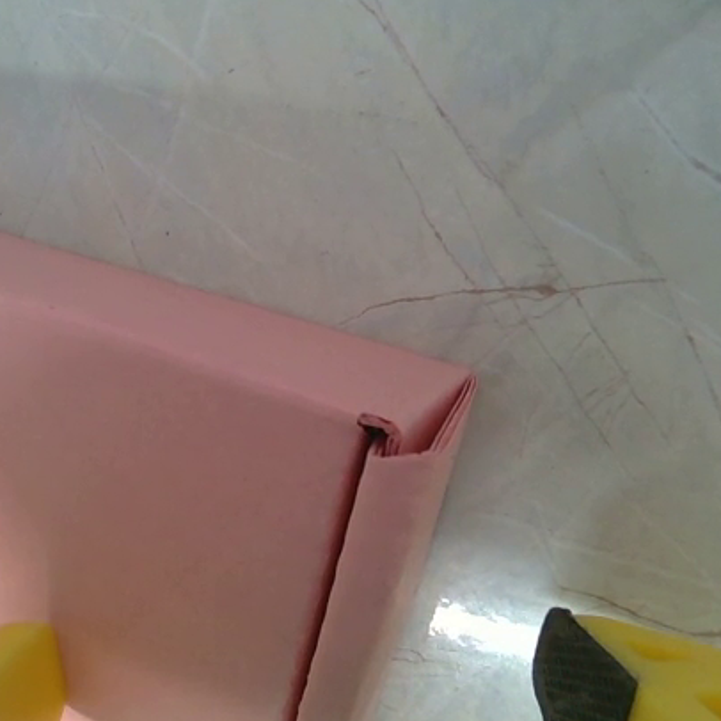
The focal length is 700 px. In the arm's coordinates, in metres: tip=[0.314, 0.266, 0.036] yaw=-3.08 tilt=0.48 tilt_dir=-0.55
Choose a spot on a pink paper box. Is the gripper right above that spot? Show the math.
Pink paper box: pixel (13, 428)
Where the gripper would land: (302, 654)
Gap right in the picture ≈ -0.031 m
Gap up in the picture ≈ 0.032 m
Picture right, in the arm's axes = (cos(yaw), sin(yaw)) = (cos(-3.08), sin(-3.08)) = (-0.998, -0.062)
Picture up, in the arm's axes = (-sin(yaw), cos(yaw)) = (0.062, -0.998)
Move = gap right × picture right + gap up × picture up = -0.031 × (-0.998, -0.062) + 0.032 × (0.062, -0.998) = (0.033, -0.030) m
New position = tip + move = (0.314, 0.266) + (0.033, -0.030) = (0.347, 0.236) m
Length of the move = √(0.033² + (-0.030)²) = 0.045 m
Lined up (within 0.02 m)? 0.045 ≥ 0.02, so no
